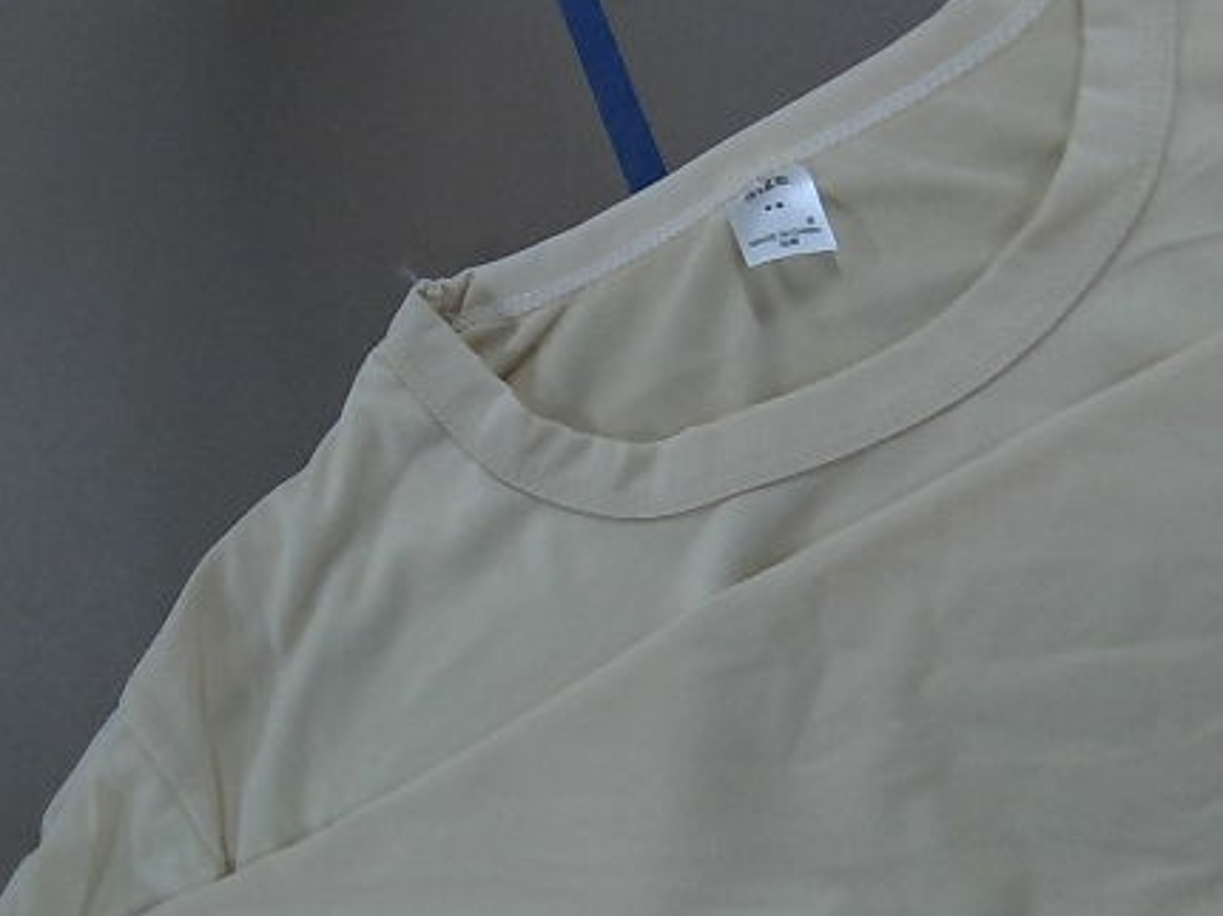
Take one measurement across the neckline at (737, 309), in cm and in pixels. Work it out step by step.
Real span: about 17.5 cm
Edge pixels: (487, 468), (1174, 33)
Apparent span = sqrt((1174 - 487)^2 + (468 - 33)^2) = 813 px
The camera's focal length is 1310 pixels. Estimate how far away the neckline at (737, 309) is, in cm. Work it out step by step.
Depth = focal length * real span / apparent span = 1310 * 17.5 / 813 = 28.2 cm
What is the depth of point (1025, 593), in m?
0.258
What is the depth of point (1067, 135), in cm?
27.7
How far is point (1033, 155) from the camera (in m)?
0.280
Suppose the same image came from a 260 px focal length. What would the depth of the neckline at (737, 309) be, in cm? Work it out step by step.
Depth = focal length * real span / apparent span = 260 * 17.5 / 813 = 5.6 cm
